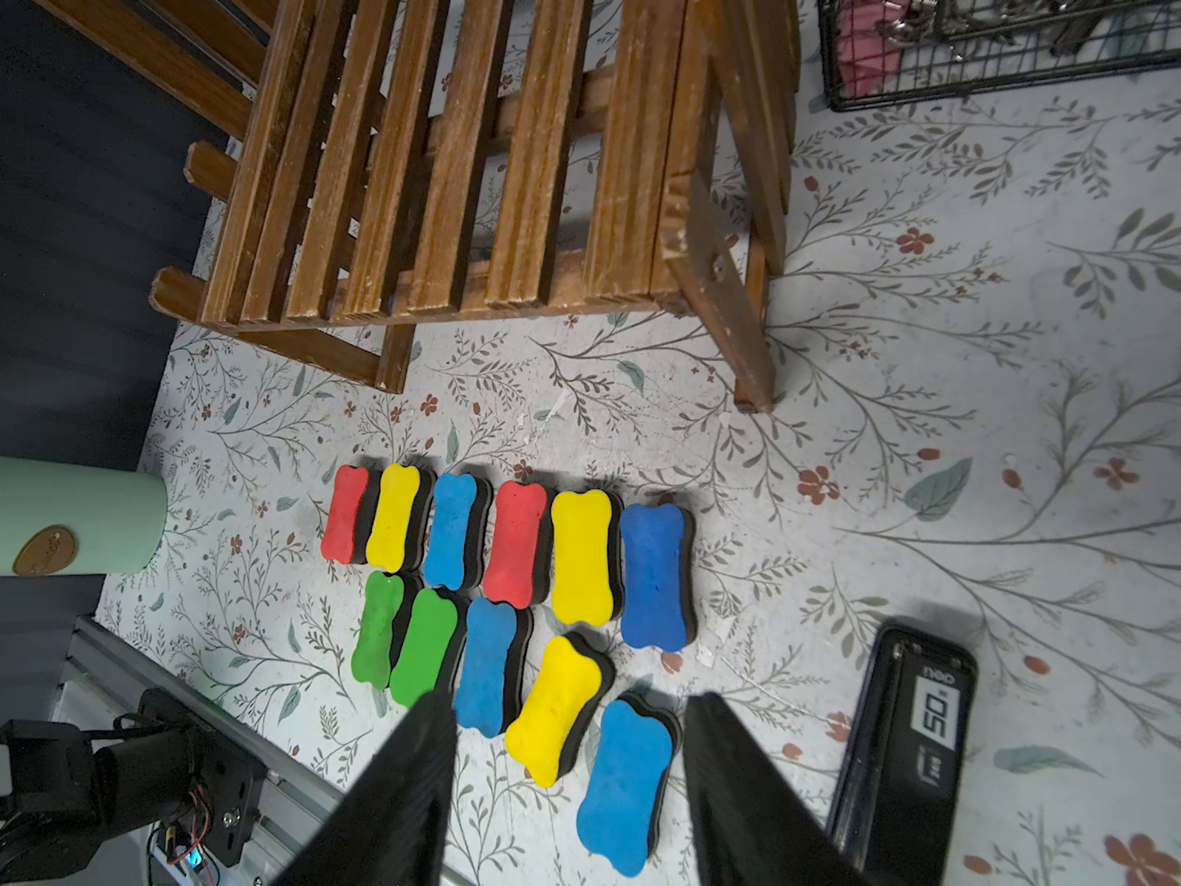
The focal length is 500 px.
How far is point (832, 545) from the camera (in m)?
0.248
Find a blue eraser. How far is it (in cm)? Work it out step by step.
Position in the image: (618, 810)
Endpoints: (590, 777), (660, 796)
Span in pixels = sqrt((660 - 590)**2 + (796 - 777)**2) = 73 px
True span ~ 3.7 cm
Depth = focal length * true span / span in pixels = 500 * 3.7 / 73 = 25.3 cm
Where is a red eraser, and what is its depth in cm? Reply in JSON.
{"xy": [514, 577], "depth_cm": 30.9}
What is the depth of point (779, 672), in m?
0.248
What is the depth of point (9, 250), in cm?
52.9
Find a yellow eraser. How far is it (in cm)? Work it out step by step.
Position in the image: (583, 512)
Endpoints: (553, 558), (612, 558)
Span in pixels = 612 - 553 = 59 px
True span ~ 3.6 cm
Depth = focal length * true span / span in pixels = 500 * 3.6 / 59 = 30.5 cm
